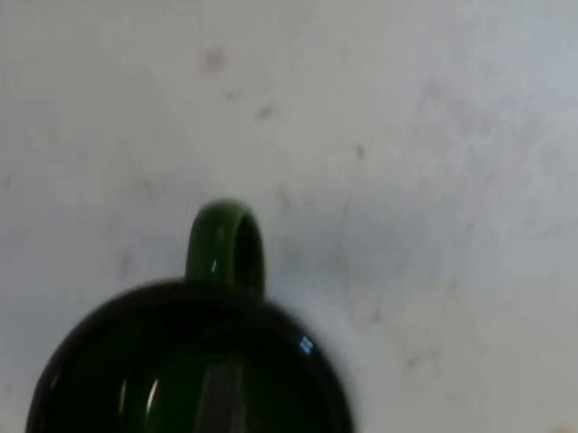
how far away is pixel (119, 197) from the camera in this shot
Options: 1.122 m | 0.619 m | 0.189 m | 0.342 m
Answer:
0.342 m
Distance, pixel (561, 281) to pixel (354, 91)?
Options: 0.204 m | 0.093 m
Answer:
0.093 m
distance from camera to pixel (561, 281)?
Options: 0.312 m | 0.161 m | 0.604 m
Answer:
0.312 m
How far back from the lens is pixel (477, 78)?
Options: 0.661 m | 0.321 m | 0.156 m
Answer:
0.321 m
what depth is pixel (526, 168) at
Options: 0.144 m | 0.316 m
Answer:
0.316 m
Estimate depth: pixel (121, 346).
Options: 0.307 m | 0.162 m
Answer:
0.307 m
Find the depth of pixel (354, 91).
Options: 0.080 m | 0.163 m | 0.040 m | 0.328 m
Answer:
0.328 m
Give the depth of pixel (467, 167) relative to the camera.
Options: 0.117 m | 0.320 m | 0.528 m | 0.194 m
Answer:
0.320 m
